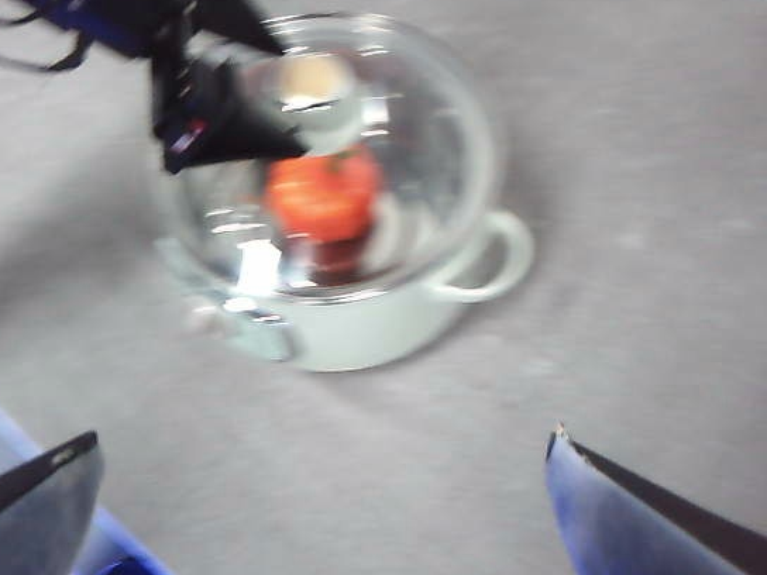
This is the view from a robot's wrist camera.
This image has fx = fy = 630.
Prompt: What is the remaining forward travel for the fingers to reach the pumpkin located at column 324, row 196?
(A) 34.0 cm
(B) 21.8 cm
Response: A

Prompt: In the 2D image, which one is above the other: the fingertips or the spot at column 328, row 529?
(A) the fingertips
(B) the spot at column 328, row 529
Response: A

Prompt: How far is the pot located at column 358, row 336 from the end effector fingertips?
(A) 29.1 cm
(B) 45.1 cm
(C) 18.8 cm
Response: A

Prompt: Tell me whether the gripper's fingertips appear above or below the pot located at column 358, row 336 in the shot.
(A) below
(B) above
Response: A

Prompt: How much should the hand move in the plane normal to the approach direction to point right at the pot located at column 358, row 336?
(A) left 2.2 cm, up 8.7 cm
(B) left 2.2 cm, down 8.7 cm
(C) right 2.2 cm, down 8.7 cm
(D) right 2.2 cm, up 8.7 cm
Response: C

